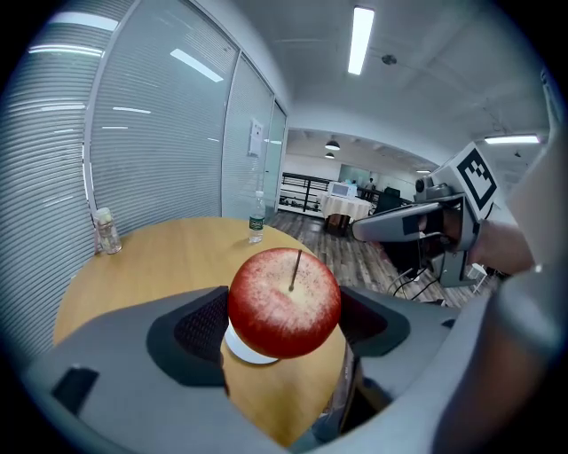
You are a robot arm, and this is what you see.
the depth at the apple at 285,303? 0.06 m
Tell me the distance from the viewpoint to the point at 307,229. 2.69 m
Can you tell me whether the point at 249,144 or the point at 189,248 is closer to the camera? the point at 189,248
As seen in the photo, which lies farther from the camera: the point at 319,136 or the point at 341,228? the point at 319,136
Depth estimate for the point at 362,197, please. 3.06 m
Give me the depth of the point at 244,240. 0.59 m
